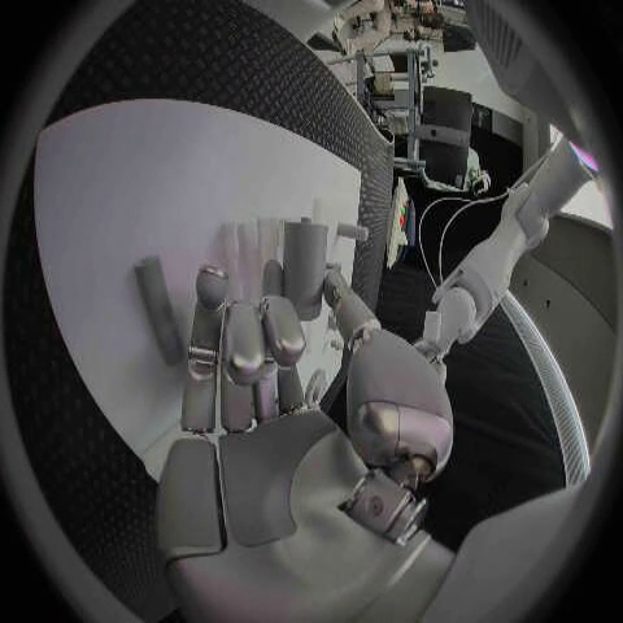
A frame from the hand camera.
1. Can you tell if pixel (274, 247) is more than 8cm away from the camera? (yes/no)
Yes
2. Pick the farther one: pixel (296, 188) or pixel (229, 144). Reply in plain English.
Pixel (296, 188) sits farther back.
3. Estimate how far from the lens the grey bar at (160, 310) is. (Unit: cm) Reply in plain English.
Around 7.5cm.
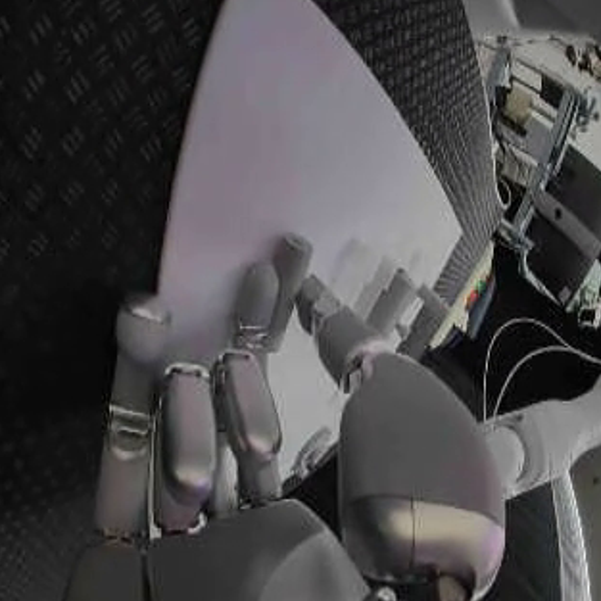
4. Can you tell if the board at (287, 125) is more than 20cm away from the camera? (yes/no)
No
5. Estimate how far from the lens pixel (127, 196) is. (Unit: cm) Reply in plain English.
Around 7.0cm.
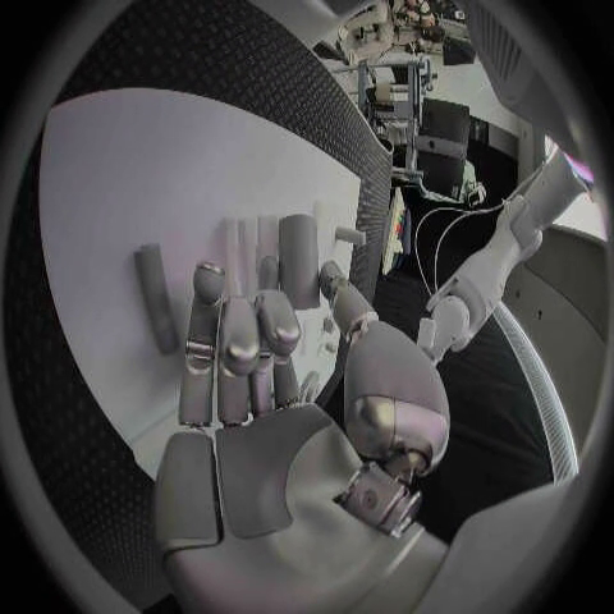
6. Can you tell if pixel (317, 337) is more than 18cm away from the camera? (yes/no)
Yes
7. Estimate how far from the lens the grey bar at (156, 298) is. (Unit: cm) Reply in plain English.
Around 7.3cm.
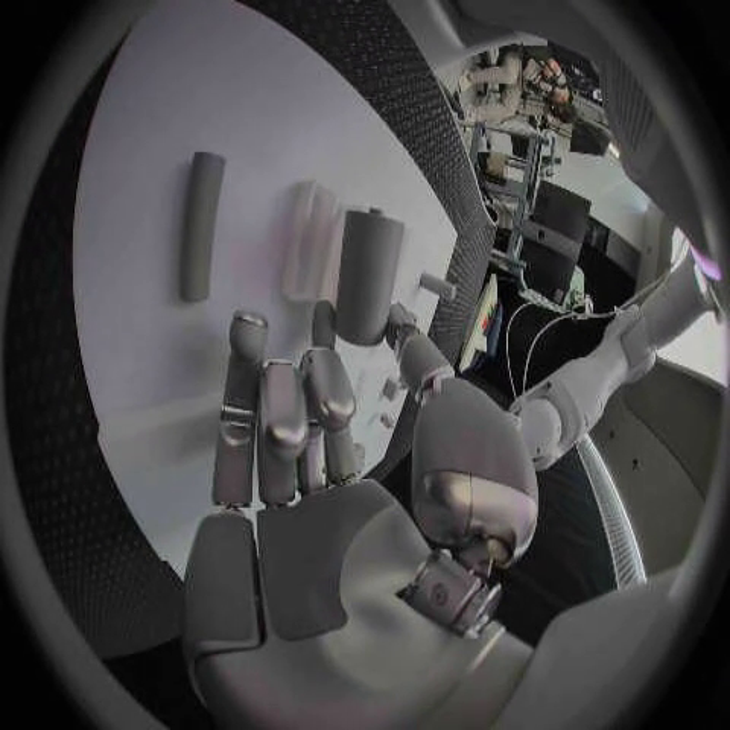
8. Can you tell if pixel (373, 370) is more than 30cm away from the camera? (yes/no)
No
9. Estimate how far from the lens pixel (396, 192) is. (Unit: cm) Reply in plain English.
Around 15.6cm.
